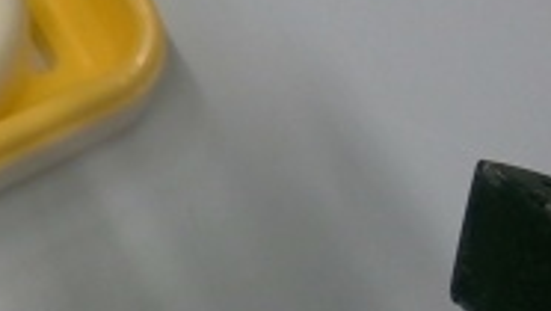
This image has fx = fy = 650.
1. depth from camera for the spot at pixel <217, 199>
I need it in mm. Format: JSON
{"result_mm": 199}
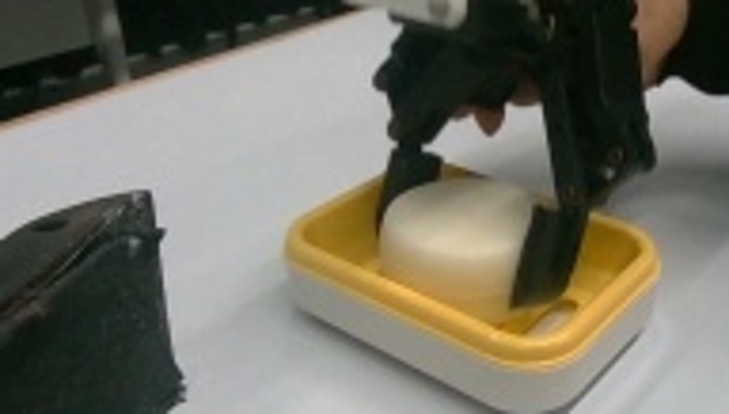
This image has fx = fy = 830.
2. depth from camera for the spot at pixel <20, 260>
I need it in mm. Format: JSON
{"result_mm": 80}
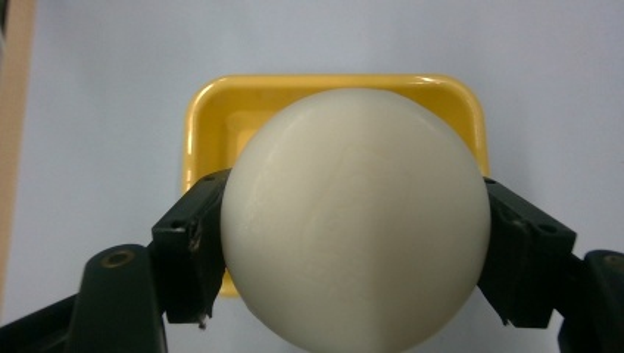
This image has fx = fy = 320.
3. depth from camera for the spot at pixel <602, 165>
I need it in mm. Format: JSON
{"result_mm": 175}
